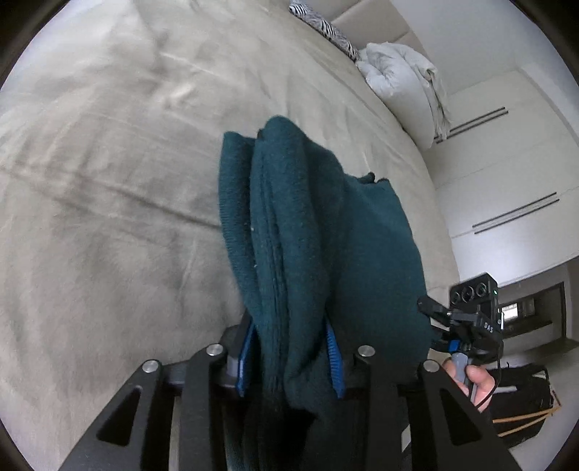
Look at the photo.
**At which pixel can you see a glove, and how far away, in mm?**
no glove in view

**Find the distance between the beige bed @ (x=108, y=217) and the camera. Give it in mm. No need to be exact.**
76 millimeters

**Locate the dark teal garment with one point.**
(x=311, y=232)

